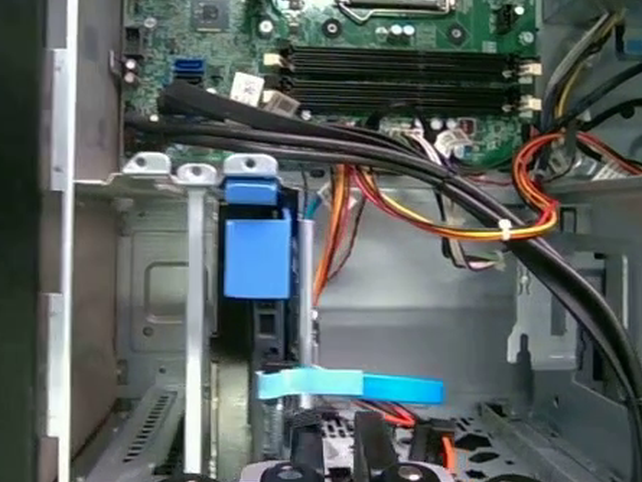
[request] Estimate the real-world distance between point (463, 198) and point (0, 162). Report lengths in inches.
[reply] 7.8 in
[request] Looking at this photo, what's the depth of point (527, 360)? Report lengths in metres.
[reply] 0.309 m
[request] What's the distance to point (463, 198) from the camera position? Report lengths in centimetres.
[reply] 27.6 cm
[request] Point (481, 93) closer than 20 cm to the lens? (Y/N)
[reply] N
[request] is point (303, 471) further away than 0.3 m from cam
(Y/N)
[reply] N
